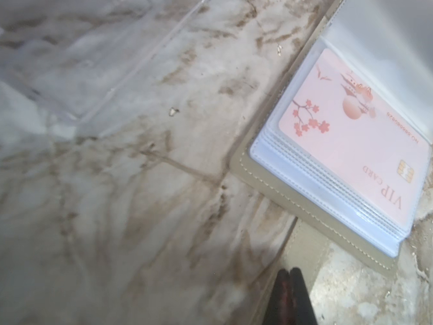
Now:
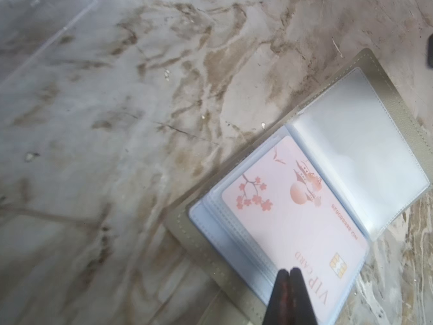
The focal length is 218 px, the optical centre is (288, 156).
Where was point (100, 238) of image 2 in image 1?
[220, 195]
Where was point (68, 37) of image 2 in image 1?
[204, 7]
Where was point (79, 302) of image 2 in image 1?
[201, 249]
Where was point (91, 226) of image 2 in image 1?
[214, 182]
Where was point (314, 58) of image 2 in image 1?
hidden
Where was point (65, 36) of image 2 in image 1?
[203, 6]
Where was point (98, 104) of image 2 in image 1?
[224, 71]
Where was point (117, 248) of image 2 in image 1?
[232, 207]
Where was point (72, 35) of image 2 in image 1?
[208, 5]
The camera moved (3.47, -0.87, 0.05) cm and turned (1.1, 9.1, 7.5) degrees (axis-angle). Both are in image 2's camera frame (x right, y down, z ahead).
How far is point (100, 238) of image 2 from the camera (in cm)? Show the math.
Same point in image 1: (220, 195)
Lens distortion: small, but non-square pixels can throw off triangulation
Depth by eye ≈ 8.9 cm
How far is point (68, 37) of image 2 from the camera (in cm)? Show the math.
Same point in image 1: (204, 7)
Lens distortion: small, but non-square pixels can throw off triangulation
Depth by eye ≈ 10.0 cm
